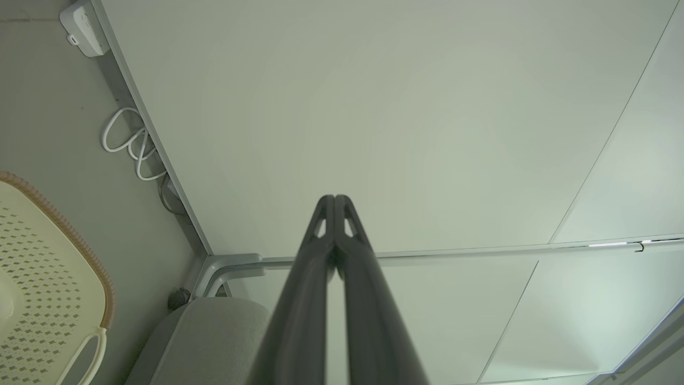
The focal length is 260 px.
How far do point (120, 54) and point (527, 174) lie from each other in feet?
3.39

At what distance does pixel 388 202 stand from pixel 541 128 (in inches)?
16.99

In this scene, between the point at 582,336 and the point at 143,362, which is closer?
the point at 143,362

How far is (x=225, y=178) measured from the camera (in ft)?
2.34

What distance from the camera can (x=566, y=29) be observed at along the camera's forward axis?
1.697 ft

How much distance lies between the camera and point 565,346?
1265 mm

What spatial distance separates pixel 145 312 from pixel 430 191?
0.84 meters

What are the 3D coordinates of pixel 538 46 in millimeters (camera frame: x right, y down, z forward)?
(422, -290, 537)

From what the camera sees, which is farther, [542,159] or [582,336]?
[582,336]

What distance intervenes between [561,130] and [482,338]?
1.05m

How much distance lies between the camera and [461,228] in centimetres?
83.6

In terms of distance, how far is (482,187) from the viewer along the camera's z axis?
744 millimetres

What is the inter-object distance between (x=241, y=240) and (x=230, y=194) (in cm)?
19.0

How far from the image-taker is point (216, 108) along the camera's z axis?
60.5 centimetres

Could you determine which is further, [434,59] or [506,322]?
[506,322]

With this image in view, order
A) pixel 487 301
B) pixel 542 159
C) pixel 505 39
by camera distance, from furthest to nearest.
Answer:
pixel 487 301, pixel 542 159, pixel 505 39

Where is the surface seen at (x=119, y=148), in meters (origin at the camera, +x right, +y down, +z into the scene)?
(-0.527, -0.083, 0.614)

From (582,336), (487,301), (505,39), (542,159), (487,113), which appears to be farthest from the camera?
(582,336)

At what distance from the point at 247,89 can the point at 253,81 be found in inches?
0.97

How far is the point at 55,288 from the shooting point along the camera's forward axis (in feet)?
1.25

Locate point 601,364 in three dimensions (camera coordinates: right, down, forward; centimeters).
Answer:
(154.4, 107.2, 141.7)

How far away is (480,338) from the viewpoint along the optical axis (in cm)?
121.3

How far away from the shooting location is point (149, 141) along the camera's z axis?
70.7cm
